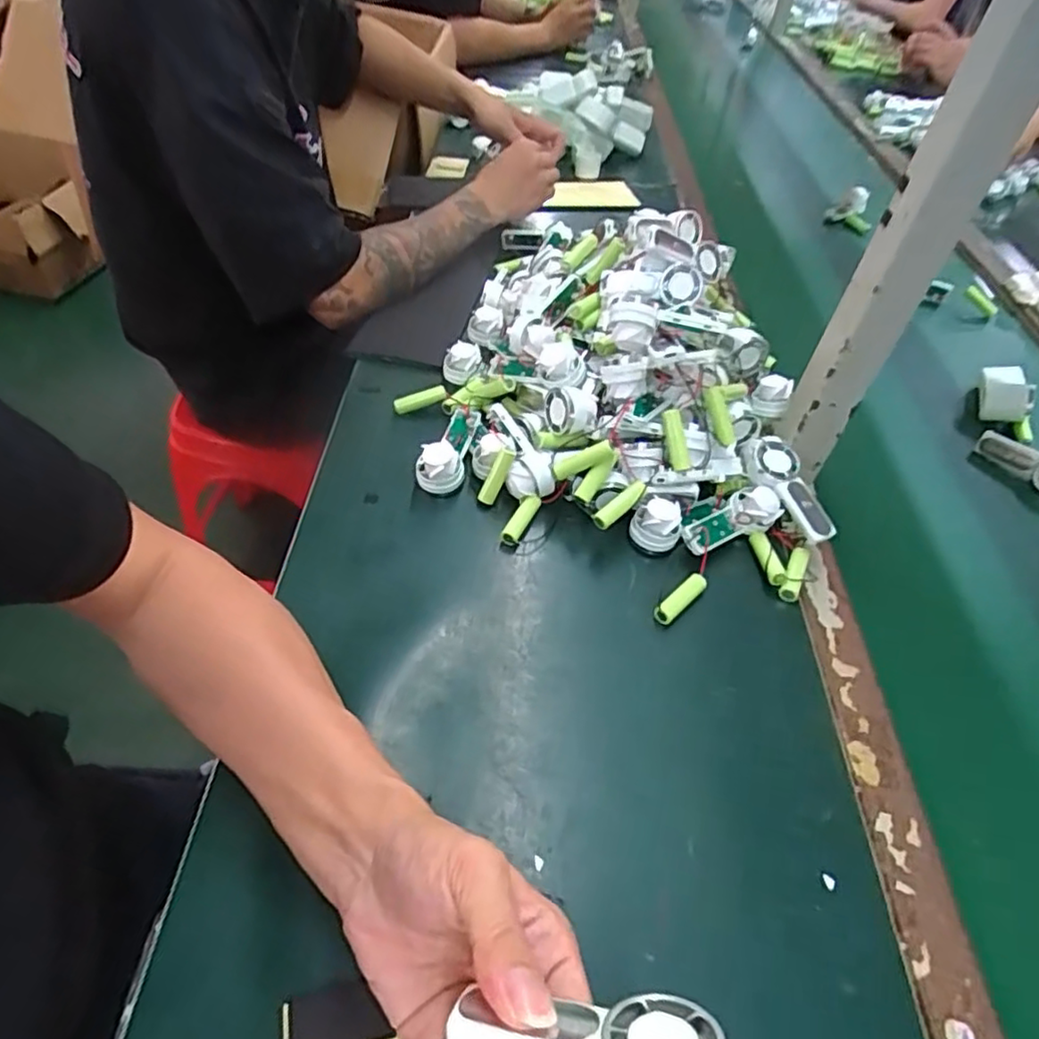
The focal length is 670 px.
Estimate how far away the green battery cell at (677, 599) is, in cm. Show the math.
Edges: (656, 622), (704, 576)
Real size: about 5.1 cm
Size in the image = sqrt((704 - 656)^2 + (622 - 576)^2) = 66 px
Depth = focal length * real size / size in the image = 670 * 5.1 / 66 = 51.8 cm
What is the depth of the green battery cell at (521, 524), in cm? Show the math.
Edges: (535, 496), (505, 546)
Real size: about 4.8 cm
Size in the image = sqrt((535 - 505)^2 + (546 - 496)^2) = 58 px
Depth = focal length * real size / size in the image = 670 * 4.8 / 58 = 55.4 cm
